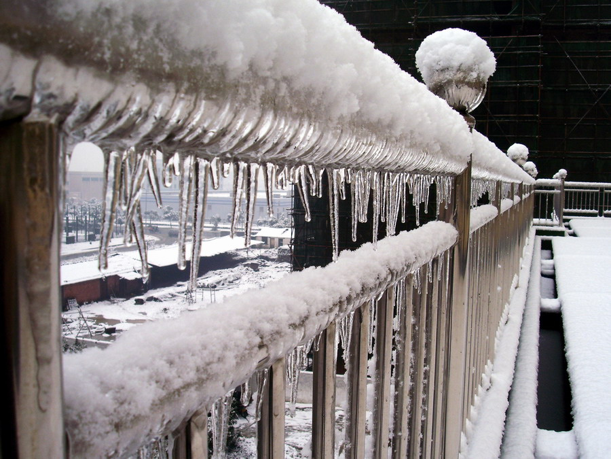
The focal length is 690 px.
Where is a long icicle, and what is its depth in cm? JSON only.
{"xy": [197, 217], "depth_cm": 64.7}
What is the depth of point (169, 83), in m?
0.612
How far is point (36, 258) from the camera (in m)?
0.589
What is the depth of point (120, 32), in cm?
58.6
